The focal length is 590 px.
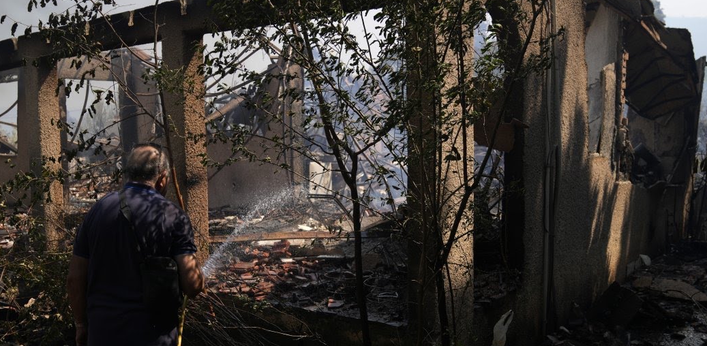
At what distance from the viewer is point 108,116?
36.8m

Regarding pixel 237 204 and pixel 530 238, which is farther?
pixel 237 204

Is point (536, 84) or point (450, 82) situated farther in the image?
point (536, 84)

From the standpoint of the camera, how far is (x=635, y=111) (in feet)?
42.9

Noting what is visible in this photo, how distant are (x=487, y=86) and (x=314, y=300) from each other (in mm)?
3191

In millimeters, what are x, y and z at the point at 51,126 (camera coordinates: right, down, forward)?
(-4066, -627, 8046)

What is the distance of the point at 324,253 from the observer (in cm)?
817

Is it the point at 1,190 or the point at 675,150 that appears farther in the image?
the point at 675,150

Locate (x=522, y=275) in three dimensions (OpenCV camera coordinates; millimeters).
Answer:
(1645, 998, 5652)

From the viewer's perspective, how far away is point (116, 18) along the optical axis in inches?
263

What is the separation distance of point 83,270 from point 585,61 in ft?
19.9

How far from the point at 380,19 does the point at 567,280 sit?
446cm

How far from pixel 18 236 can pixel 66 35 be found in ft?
7.31

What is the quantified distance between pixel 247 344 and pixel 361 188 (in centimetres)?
1665

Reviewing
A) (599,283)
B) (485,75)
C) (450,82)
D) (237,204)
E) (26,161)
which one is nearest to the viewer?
(485,75)

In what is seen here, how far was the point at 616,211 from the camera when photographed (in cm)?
854

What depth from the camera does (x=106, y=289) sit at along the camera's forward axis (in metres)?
3.13

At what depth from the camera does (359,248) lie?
4.08 metres

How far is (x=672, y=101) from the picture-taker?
12.8m

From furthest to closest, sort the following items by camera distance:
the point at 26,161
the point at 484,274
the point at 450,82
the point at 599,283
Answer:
the point at 26,161
the point at 599,283
the point at 484,274
the point at 450,82

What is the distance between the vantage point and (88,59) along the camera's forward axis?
5366 mm

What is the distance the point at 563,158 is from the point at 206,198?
12.9 feet

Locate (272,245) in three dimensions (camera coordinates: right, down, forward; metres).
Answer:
(-1.23, 1.11, 8.99)
